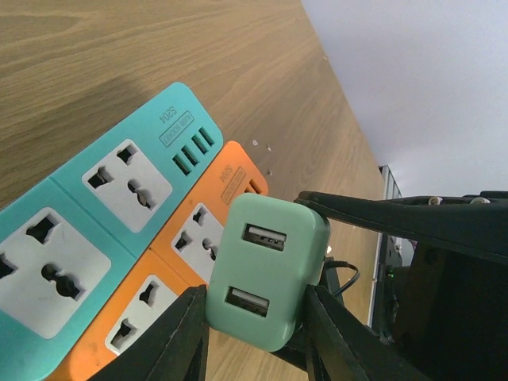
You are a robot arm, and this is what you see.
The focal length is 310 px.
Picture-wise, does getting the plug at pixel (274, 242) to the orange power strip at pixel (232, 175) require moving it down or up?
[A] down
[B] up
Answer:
B
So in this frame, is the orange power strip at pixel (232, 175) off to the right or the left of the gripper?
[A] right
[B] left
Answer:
B
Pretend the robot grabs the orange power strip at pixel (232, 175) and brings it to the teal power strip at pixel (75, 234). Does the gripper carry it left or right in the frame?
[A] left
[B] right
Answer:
A
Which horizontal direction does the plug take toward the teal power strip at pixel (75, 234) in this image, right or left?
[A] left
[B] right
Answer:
A
